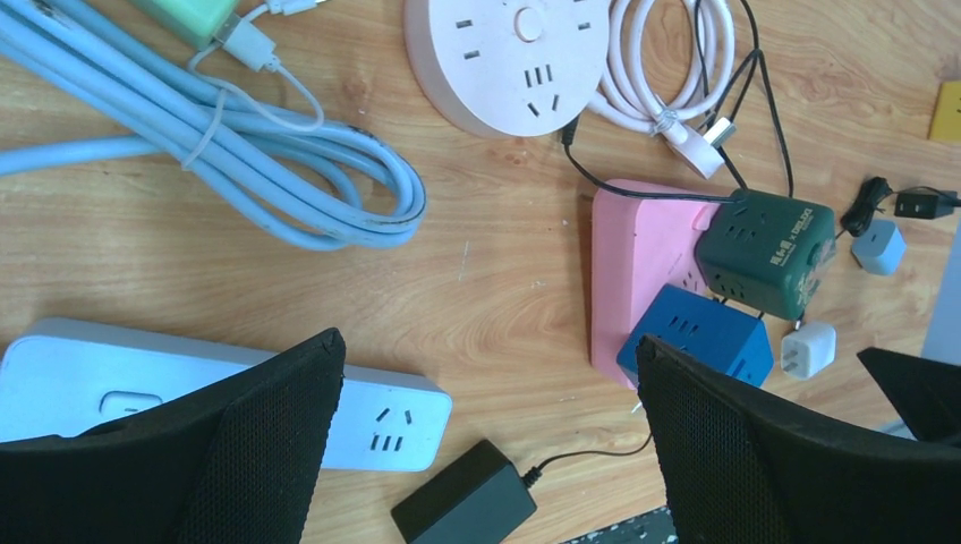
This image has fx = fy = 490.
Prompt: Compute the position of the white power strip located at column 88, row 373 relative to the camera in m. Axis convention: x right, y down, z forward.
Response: (-0.141, 0.034, 0.170)

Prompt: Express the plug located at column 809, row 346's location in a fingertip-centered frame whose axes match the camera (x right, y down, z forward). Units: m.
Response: (0.290, 0.044, 0.289)

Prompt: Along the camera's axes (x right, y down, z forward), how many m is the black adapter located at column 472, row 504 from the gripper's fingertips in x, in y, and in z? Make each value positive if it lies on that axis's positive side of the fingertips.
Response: (-0.009, 0.108, 0.121)

